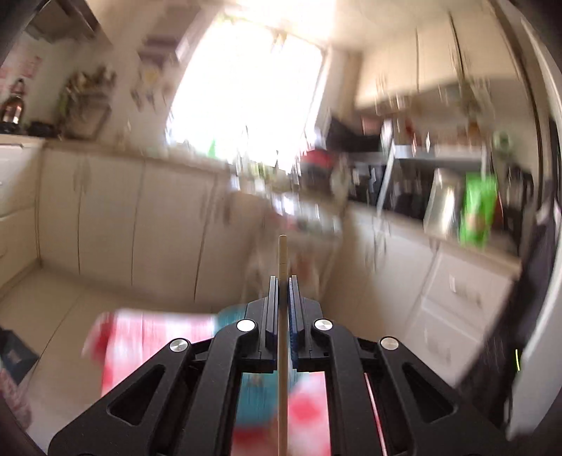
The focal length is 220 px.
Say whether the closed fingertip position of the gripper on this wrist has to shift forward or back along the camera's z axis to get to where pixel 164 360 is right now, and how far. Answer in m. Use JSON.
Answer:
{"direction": "back", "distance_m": 0.075}

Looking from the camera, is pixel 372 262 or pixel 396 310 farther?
pixel 372 262

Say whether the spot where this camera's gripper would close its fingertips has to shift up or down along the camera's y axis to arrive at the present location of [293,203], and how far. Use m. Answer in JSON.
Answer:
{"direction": "up", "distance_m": 0.139}

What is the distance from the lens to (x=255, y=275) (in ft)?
3.213

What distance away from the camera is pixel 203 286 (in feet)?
3.599

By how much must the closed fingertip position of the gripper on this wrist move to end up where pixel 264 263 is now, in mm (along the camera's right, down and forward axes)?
(-63, 116, 785)

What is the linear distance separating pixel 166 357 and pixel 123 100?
5.905 feet

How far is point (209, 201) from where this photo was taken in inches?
39.49

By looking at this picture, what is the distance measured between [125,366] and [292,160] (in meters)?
1.608

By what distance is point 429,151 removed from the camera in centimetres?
90.5

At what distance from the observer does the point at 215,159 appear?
147.6 cm

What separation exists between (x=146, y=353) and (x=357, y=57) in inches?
96.37

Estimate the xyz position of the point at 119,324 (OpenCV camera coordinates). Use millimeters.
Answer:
(-328, 199, 322)

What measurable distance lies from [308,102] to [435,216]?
142.6 cm

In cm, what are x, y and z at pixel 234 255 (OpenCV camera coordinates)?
(-23.1, 14.0, 110.0)

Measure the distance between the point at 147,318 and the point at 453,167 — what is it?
1407 millimetres

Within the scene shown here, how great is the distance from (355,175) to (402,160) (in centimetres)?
35.8

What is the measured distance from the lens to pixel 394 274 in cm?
83.0

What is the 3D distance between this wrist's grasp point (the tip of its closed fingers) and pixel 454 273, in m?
0.767

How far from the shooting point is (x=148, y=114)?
118.9cm

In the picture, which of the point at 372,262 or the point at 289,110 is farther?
the point at 289,110

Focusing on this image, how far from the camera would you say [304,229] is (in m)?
0.910

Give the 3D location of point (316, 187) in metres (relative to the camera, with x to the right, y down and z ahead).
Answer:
(0.211, -0.234, 1.209)

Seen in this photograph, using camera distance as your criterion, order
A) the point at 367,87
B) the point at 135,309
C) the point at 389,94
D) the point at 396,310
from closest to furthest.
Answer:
the point at 396,310, the point at 135,309, the point at 389,94, the point at 367,87

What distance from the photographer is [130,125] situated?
1.146 meters

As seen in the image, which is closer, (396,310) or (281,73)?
(396,310)

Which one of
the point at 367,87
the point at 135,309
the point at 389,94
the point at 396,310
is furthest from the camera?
the point at 367,87
